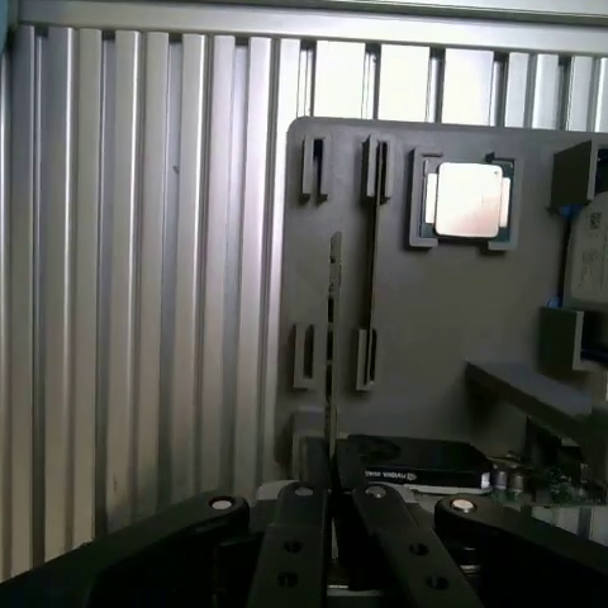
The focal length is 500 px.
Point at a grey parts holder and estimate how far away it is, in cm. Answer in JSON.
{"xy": [407, 310], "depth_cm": 30.4}
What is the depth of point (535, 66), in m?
0.305
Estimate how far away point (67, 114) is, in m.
0.300
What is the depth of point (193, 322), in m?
0.309
